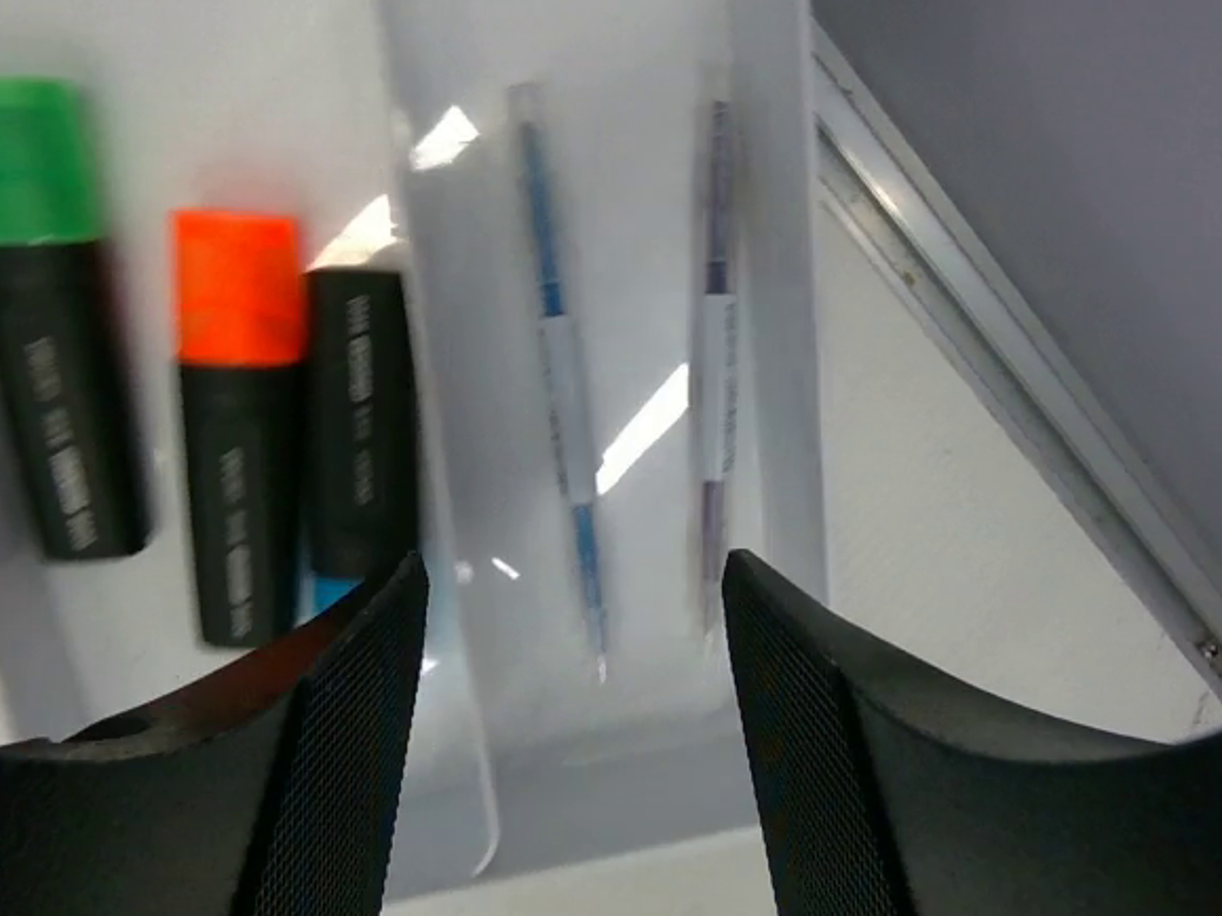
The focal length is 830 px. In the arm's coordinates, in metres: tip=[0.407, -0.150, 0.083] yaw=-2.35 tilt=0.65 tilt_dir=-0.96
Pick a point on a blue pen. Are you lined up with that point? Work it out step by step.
Blue pen: at (558, 376)
Spot straight below the gripper: (543, 457)
Gap right in the image ≈ 0.004 m
Gap up in the image ≈ 0.020 m
Image right, in the arm's axes = (cos(yaw), sin(yaw)) = (cos(-2.35), sin(-2.35)) = (-0.703, -0.711)
Image up, in the arm's axes = (-sin(yaw), cos(yaw)) = (0.711, -0.703)
Move = gap right · image right + gap up · image up = 0.004 · (-0.703, -0.711) + 0.020 · (0.711, -0.703) = (0.011, -0.017) m
Target = tip + move = (0.407, -0.150) + (0.011, -0.017) = (0.418, -0.167) m
Length of the move = √(0.011² + (-0.017)²) = 0.02025 m
Lined up (within 0.02 m)? 0.02025 ≥ 0.02, so no
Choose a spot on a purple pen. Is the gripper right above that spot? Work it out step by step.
Purple pen: at (712, 334)
Spot straight below the gripper: (543, 457)
Gap right in the image ≈ 0.044 m
Gap up in the image ≈ 0.031 m
Image right, in the arm's axes = (cos(yaw), sin(yaw)) = (cos(-2.35), sin(-2.35)) = (-0.703, -0.711)
Image up, in the arm's axes = (-sin(yaw), cos(yaw)) = (0.711, -0.703)
Move = gap right · image right + gap up · image up = 0.044 · (-0.703, -0.711) + 0.031 · (0.711, -0.703) = (-0.009, -0.053) m
Target = tip + move = (0.407, -0.150) + (-0.009, -0.053) = (0.398, -0.203) m
Length of the move = √((-0.009)² + (-0.053)²) = 0.054 m
Lined up (within 0.02 m)? 0.054 ≥ 0.02, so no
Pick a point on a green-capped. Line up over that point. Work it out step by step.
Green-capped: at (36, 313)
Spot straight below the gripper: (543, 457)
Gap right in the image ≈ -0.109 m
Gap up in the image ≈ 0.040 m
Image right, in the arm's axes = (cos(yaw), sin(yaw)) = (cos(-2.35), sin(-2.35)) = (-0.703, -0.711)
Image up, in the arm's axes = (-sin(yaw), cos(yaw)) = (0.711, -0.703)
Move = gap right · image right + gap up · image up = -0.109 · (-0.703, -0.711) + 0.040 · (0.711, -0.703) = (0.105, 0.049) m
Target = tip + move = (0.407, -0.150) + (0.105, 0.049) = (0.512, -0.101) m
Length of the move = √(0.105² + 0.049²) = 0.116 m
Already lined up (within 0.02 m)? 0.116 ≥ 0.02, so no
